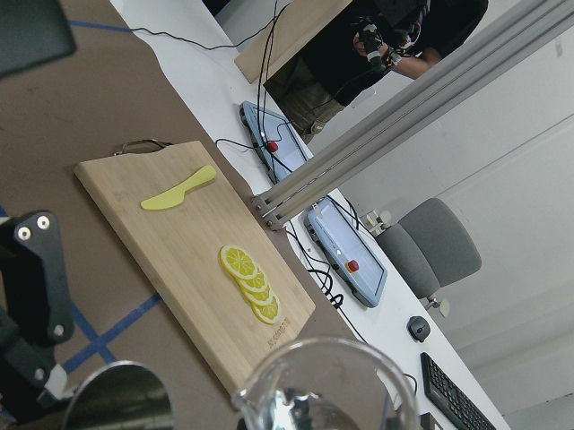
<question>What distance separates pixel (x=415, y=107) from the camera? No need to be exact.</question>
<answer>Its depth is about 23 in.</answer>
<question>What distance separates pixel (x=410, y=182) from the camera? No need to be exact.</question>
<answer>Its depth is about 100 in.</answer>
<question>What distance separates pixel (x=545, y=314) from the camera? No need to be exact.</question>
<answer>Its depth is about 89 in.</answer>
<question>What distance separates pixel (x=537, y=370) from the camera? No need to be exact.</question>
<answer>Its depth is about 84 in.</answer>
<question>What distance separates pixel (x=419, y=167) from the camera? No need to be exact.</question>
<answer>Its depth is about 98 in.</answer>
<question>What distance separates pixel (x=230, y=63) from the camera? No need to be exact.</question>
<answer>Its depth is about 50 in.</answer>
